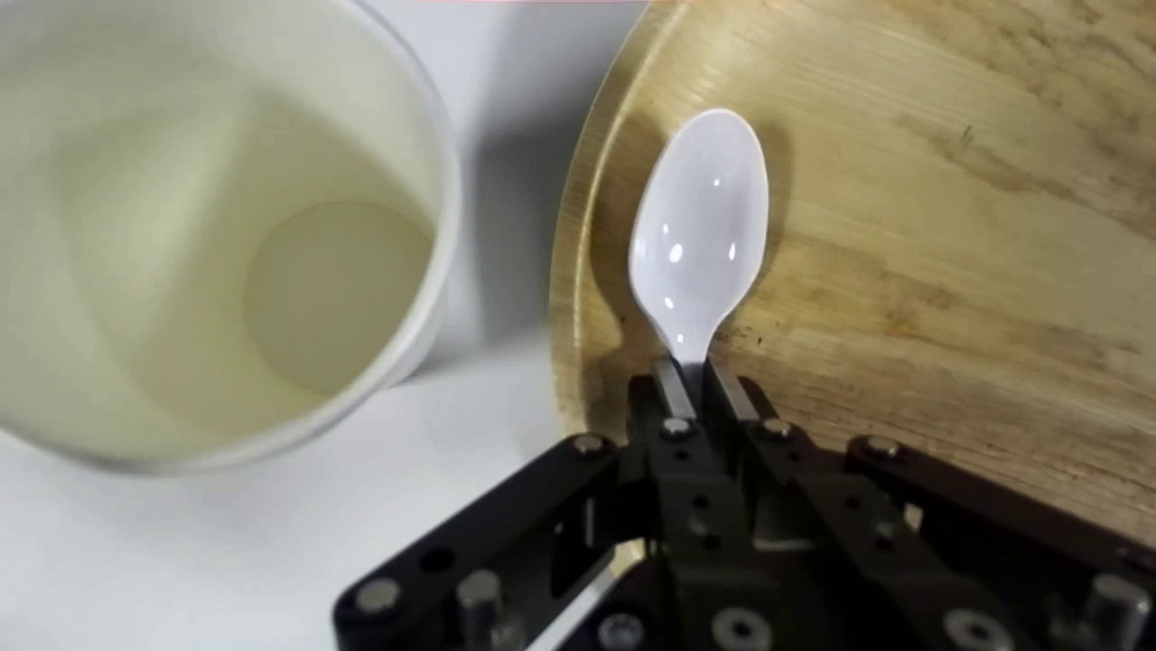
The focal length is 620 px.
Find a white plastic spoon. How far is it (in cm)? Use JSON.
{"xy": [702, 212], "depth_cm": 16.1}
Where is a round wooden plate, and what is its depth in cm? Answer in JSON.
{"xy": [947, 299], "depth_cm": 17.1}
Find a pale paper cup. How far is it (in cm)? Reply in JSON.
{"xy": [326, 299], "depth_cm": 16.8}
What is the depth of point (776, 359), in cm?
17.4
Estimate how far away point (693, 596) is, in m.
0.074
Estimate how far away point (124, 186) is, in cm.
11.4
